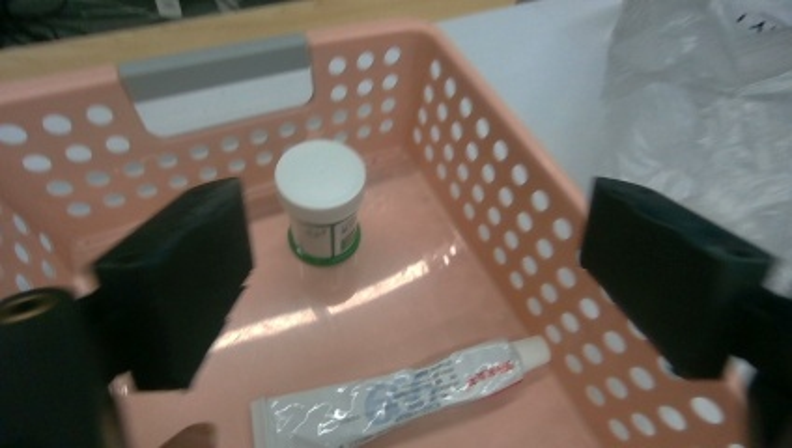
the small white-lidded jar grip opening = 3.4 cm
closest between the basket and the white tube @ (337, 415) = the white tube
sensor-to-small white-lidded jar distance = 18.1 cm
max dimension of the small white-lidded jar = 6.4 cm
